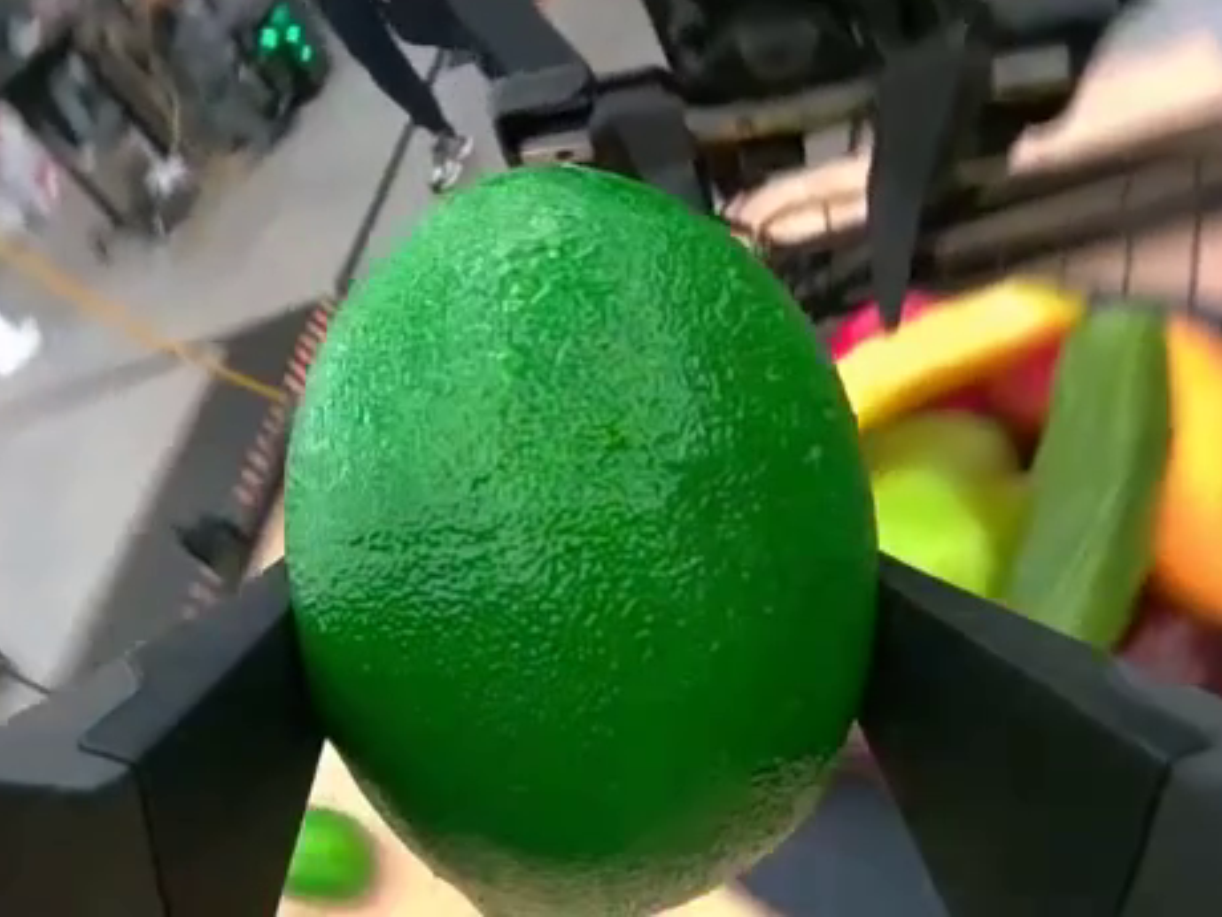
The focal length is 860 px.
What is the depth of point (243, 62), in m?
3.726
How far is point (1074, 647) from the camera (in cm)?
7.6
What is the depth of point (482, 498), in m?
0.077
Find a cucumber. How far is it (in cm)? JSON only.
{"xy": [1085, 554], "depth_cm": 27.3}
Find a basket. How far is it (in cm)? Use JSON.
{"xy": [1178, 224], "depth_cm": 47.7}
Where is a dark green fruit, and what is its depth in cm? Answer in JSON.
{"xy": [583, 514], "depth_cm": 7.6}
